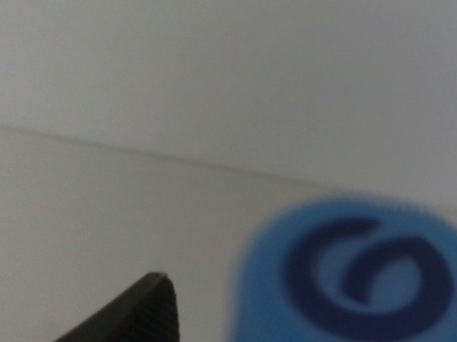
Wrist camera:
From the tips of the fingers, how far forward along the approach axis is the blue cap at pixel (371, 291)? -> about 141mm
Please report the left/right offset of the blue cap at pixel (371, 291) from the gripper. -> right 23mm
